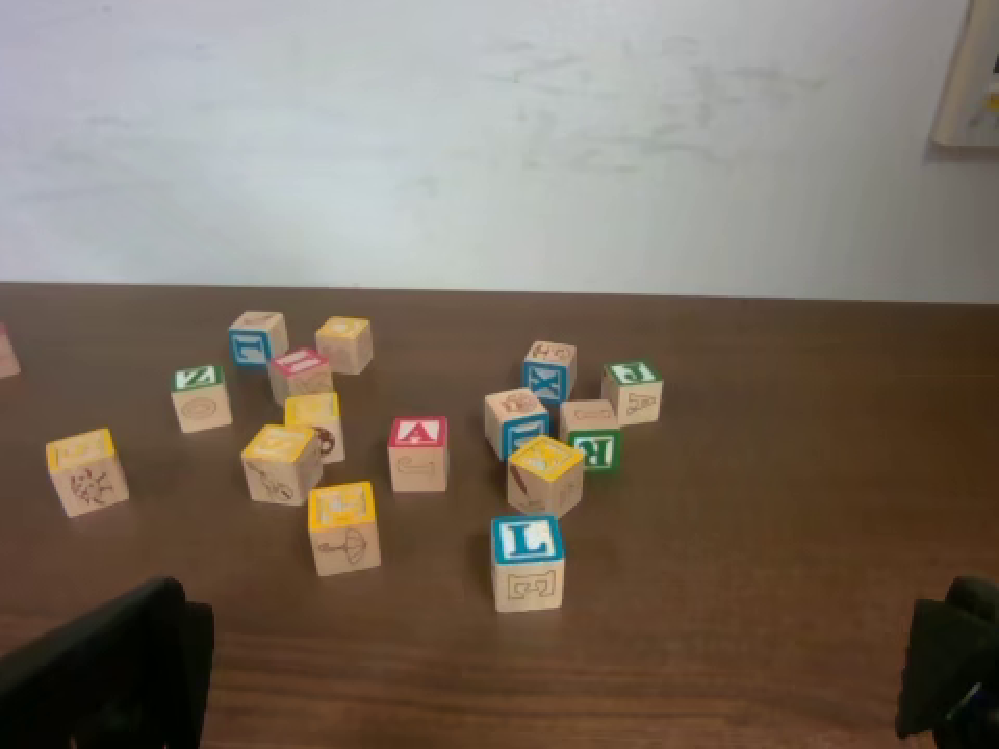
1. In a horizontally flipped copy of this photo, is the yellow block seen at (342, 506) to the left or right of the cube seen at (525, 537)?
Right.
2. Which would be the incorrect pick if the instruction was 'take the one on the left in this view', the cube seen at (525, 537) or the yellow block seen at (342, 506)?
The cube.
